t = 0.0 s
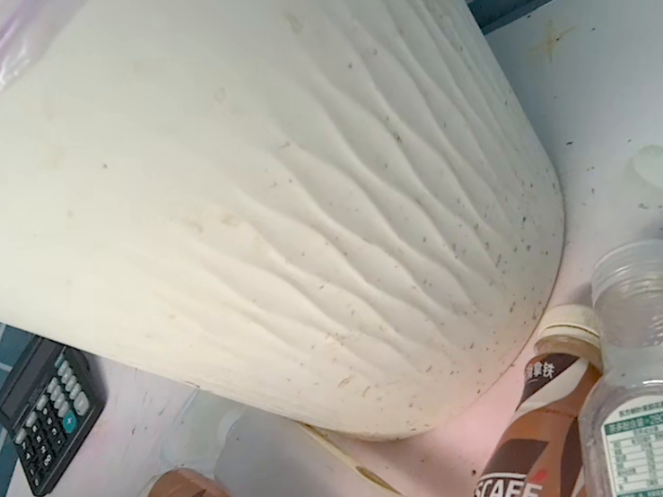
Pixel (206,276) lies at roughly 21.9 centimetres from the camera.
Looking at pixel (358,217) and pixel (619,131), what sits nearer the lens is pixel (358,217).
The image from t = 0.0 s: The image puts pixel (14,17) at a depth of 16.0 centimetres.
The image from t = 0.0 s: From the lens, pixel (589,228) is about 33.1 centimetres away.
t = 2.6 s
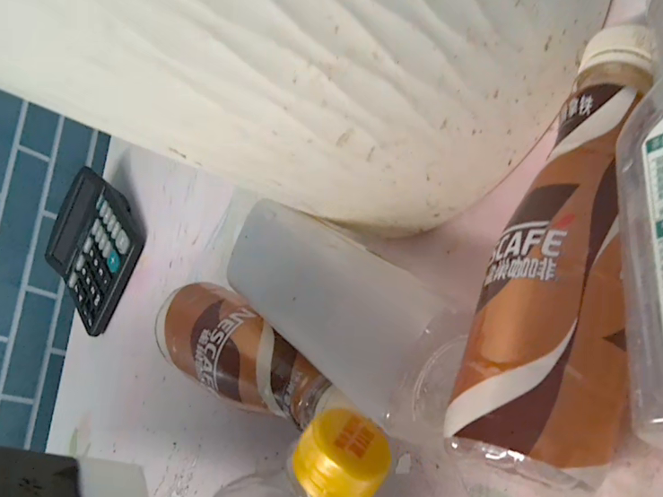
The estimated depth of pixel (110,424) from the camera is 58.9 centimetres.
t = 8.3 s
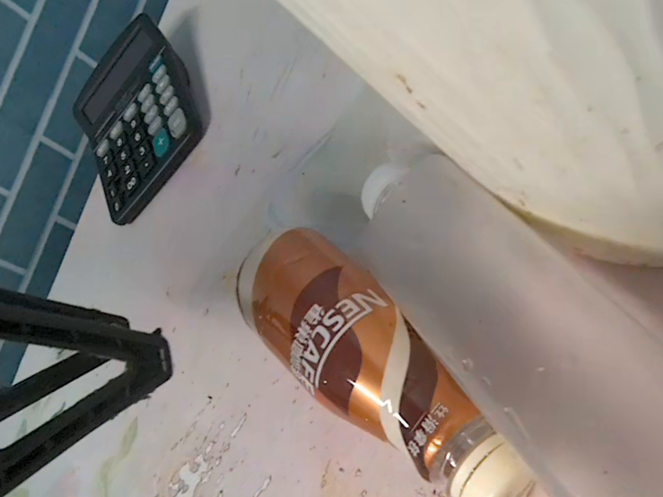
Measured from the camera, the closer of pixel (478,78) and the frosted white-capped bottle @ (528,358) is pixel (478,78).
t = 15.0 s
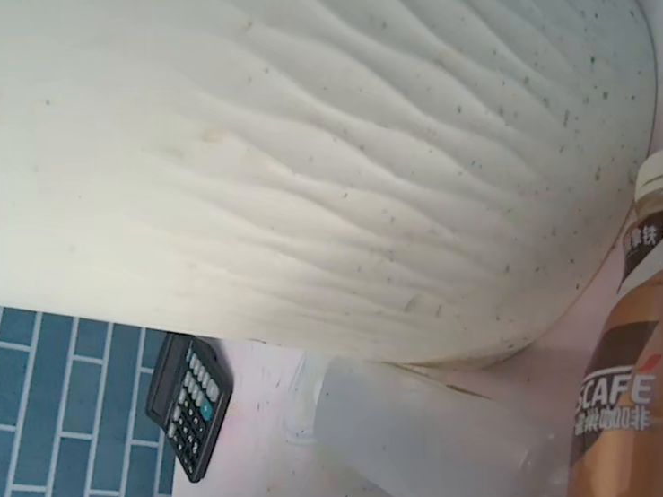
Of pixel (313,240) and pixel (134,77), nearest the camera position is pixel (134,77).
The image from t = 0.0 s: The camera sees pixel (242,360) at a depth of 25.9 centimetres.
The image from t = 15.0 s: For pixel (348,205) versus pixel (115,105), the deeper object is pixel (348,205).
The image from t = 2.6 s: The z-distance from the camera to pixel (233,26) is 21.3 centimetres.
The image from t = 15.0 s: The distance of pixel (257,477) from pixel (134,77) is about 43.9 centimetres.
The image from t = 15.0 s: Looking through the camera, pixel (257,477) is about 54.1 centimetres away.
